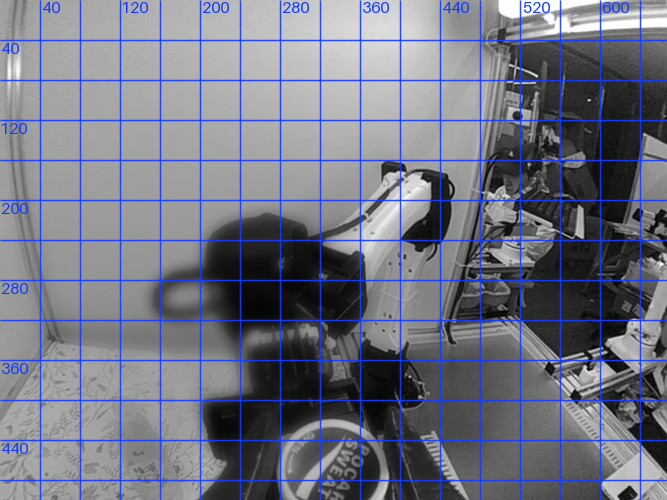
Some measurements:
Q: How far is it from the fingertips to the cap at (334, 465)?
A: 15 millimetres.
